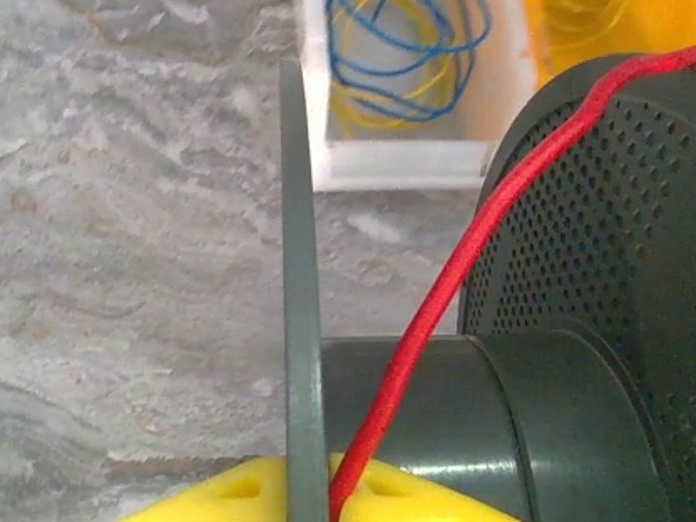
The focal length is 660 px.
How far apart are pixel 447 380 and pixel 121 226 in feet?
0.91

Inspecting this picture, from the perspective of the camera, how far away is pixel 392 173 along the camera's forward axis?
0.37 metres

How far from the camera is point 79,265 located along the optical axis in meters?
0.35

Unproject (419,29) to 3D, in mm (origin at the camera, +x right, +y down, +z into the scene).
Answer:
(46, -151, 429)

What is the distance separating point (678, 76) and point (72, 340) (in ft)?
1.02

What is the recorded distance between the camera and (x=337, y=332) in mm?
373

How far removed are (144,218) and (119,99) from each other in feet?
0.25

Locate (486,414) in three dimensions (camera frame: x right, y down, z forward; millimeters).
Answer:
(24, 27, 120)

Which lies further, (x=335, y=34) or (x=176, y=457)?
(x=335, y=34)

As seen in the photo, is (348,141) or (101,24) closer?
(348,141)

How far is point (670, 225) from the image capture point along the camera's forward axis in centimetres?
11.2

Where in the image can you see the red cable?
[467,250]

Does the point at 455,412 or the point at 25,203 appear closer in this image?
the point at 455,412

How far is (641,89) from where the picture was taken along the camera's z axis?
0.12 metres

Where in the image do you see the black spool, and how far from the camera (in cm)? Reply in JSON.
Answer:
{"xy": [688, 347], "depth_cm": 11.0}

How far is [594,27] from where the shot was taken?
1.472 ft

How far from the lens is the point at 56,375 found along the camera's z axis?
0.33 m

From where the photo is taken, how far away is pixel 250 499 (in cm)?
7.8

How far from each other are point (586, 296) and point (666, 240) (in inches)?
1.13
